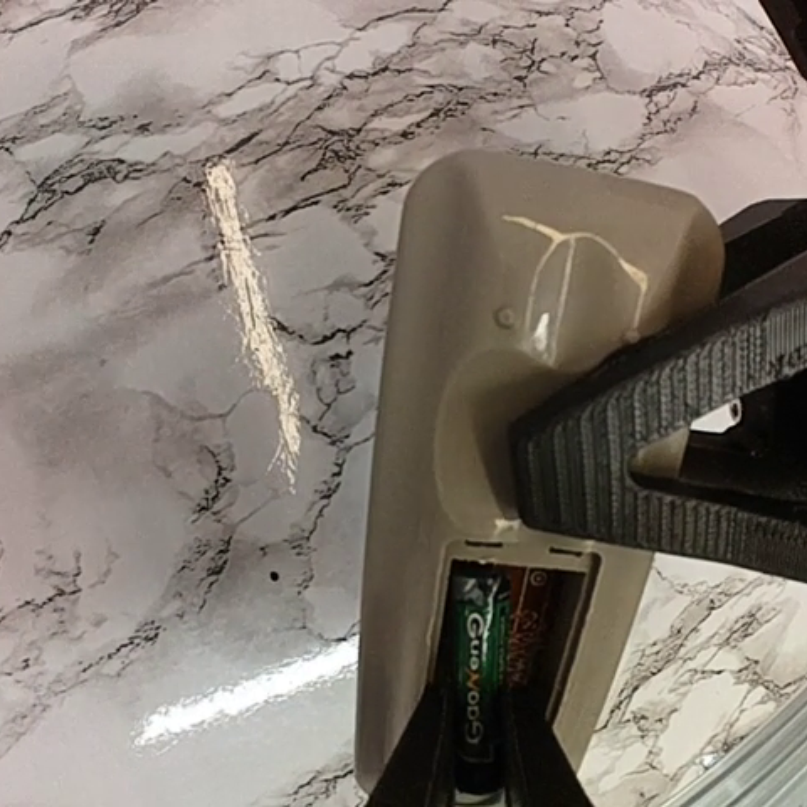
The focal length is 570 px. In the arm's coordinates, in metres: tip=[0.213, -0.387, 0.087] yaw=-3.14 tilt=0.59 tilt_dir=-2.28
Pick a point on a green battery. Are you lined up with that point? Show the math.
Green battery: at (479, 587)
Spot straight below the gripper: (478, 710)
Error right in the image ≈ -0.002 m
Error up in the image ≈ 0.026 m
Image right, in the arm's axes = (cos(yaw), sin(yaw)) = (cos(-3.14), sin(-3.14)) = (-1.000, -0.002)
Image up, in the arm's axes = (-sin(yaw), cos(yaw)) = (0.002, -1.000)
Move = error right × image right + error up × image up = -0.002 × (-1.000, -0.002) + 0.026 × (0.002, -1.000) = (0.002, -0.026) m
New position = tip + move = (0.213, -0.387) + (0.002, -0.026) = (0.215, -0.413) m
Distance to move = √(0.002² + (-0.026)²) = 0.026 m
Lined up (within 0.02 m)? 0.026 ≥ 0.02, so no
